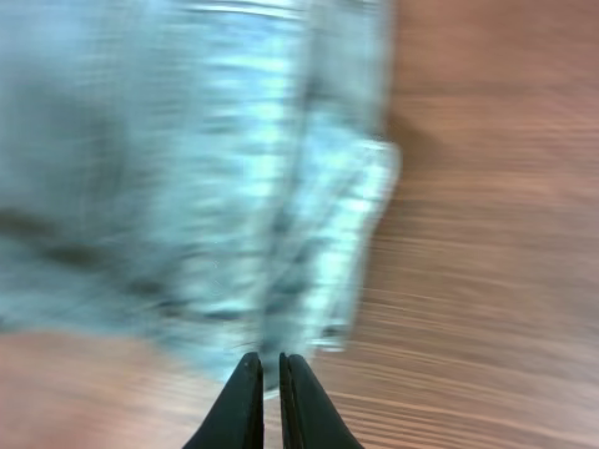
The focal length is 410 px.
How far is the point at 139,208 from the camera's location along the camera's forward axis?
24.3cm

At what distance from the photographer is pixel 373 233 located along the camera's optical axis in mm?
219

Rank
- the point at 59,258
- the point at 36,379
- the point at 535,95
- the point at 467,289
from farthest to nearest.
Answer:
the point at 36,379, the point at 59,258, the point at 467,289, the point at 535,95

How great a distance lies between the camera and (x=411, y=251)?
0.215m

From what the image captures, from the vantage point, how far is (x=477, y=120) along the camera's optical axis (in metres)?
0.195

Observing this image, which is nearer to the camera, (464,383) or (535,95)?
(535,95)

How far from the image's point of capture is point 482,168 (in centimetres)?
19.9

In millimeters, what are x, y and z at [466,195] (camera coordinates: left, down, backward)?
(-82, -14, -203)

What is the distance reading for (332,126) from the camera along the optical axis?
0.204 meters

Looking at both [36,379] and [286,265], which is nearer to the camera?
[286,265]

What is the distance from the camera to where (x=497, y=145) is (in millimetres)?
195

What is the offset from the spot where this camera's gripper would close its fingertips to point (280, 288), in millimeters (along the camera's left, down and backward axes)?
(6, 1, -130)

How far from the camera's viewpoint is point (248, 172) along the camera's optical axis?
21.7 centimetres

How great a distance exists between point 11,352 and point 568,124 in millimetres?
402

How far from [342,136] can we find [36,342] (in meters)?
0.281

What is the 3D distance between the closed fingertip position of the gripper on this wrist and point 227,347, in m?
0.158

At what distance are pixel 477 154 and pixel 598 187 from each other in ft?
0.176

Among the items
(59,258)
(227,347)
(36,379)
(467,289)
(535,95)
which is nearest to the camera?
(535,95)

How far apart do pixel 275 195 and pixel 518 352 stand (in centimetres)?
14.9

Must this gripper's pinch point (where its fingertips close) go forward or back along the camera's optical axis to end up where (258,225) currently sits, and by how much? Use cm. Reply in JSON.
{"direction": "forward", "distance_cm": 12.5}

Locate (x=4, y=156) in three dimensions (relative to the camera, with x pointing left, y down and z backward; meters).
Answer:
(0.202, -0.047, -0.265)

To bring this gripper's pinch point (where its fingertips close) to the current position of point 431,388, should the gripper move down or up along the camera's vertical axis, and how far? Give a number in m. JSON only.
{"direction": "down", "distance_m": 0.056}

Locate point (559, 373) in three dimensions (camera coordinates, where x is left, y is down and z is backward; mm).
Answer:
(-130, 75, -209)

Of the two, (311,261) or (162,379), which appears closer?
(311,261)

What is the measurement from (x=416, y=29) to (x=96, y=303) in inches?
9.97

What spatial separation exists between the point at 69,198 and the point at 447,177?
0.753 feet

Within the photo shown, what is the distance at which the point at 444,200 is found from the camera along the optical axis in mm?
206
